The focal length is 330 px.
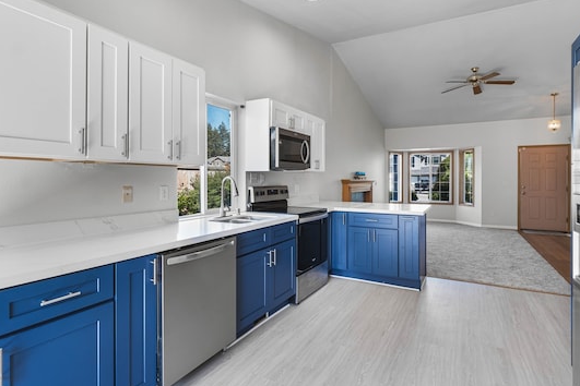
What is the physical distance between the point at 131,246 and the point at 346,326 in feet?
5.98

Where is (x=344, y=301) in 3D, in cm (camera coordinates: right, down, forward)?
(55, 108, 328)

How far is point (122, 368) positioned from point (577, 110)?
242 cm

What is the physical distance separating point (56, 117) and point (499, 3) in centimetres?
448

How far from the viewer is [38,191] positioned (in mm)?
1900

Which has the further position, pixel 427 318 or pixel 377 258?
pixel 377 258

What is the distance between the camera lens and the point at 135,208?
95.4 inches

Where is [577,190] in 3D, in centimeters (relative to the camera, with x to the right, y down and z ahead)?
(118, -1, 128)

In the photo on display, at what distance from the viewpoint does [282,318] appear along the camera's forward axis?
2.90 meters

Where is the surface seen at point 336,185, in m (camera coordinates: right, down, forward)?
(0.81, -0.13, 5.50)

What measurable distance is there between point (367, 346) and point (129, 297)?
1657 millimetres

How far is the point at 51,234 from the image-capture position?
1933 mm

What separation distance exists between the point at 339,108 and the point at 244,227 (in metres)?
3.76

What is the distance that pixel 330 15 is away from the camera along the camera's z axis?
3844 mm

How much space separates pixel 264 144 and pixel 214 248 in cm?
151

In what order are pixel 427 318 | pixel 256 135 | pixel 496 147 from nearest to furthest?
pixel 427 318 < pixel 256 135 < pixel 496 147

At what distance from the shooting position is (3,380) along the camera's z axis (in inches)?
49.5

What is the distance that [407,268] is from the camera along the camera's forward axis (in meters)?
3.55

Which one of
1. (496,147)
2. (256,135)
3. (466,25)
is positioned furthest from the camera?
(496,147)

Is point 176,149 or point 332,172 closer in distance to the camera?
point 176,149

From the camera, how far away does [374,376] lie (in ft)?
6.79

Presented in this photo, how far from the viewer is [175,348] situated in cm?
192

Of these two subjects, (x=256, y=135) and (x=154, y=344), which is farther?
(x=256, y=135)
